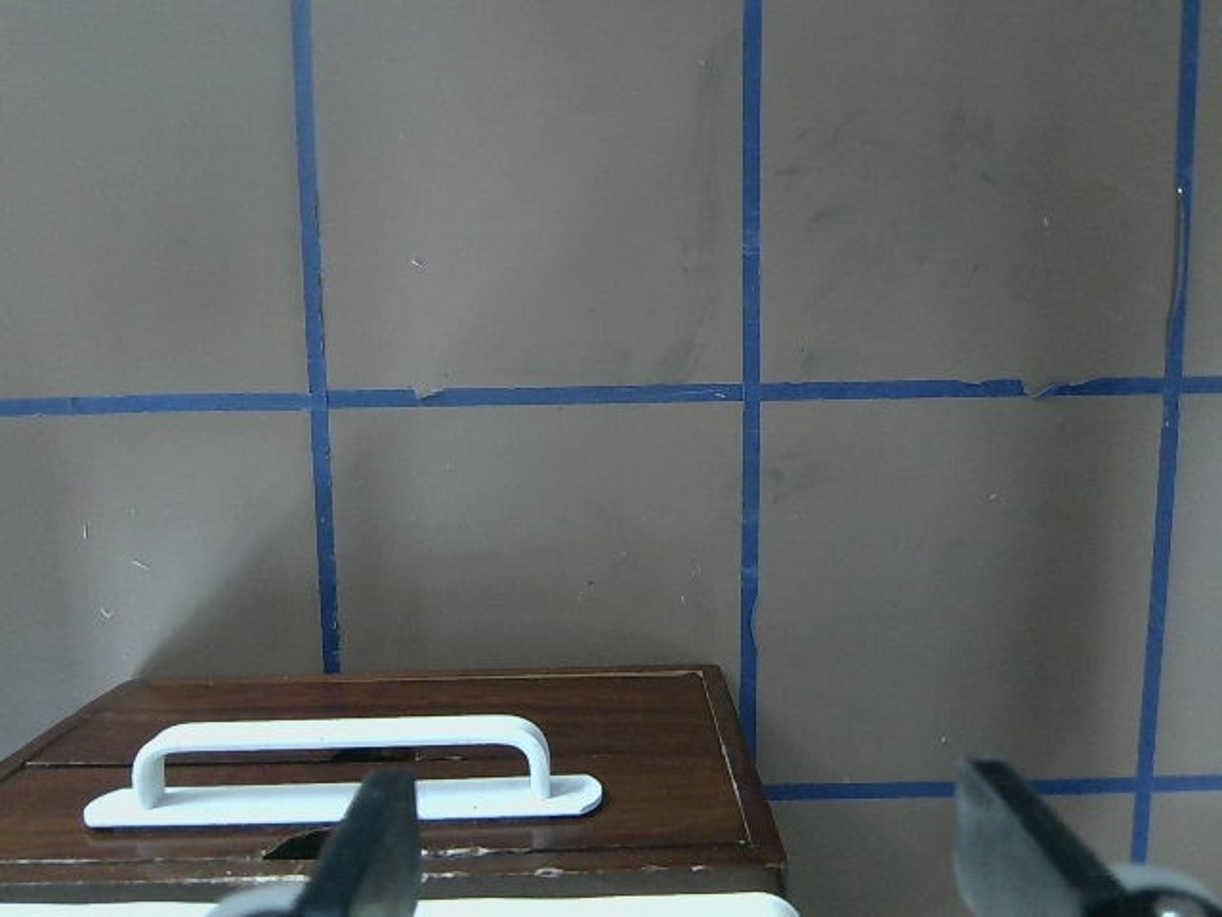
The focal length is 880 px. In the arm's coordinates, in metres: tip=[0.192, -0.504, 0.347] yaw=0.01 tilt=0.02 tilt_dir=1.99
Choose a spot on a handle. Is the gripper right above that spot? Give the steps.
Handle: pixel (344, 734)
Going straight down, the gripper lands at: (644, 516)
Gap right in the image ≈ -0.125 m
Gap up in the image ≈ -0.064 m
Image right, in the arm's axes = (cos(yaw), sin(yaw)) = (cos(0.01), sin(0.01)) = (1.000, 0.010)
Image up, in the arm's axes = (-sin(yaw), cos(yaw)) = (-0.010, 1.000)
Move = gap right × image right + gap up × image up = -0.125 × (1.000, 0.010) + (-0.064) × (-0.010, 1.000) = (-0.124, -0.065) m
Goal = tip + move = (0.192, -0.504) + (-0.124, -0.065) = (0.068, -0.569) m
Length of the move = √((-0.124)² + (-0.065)²) = 0.140 m
Lined up (within 0.02 m)? 0.140 ≥ 0.02, so no
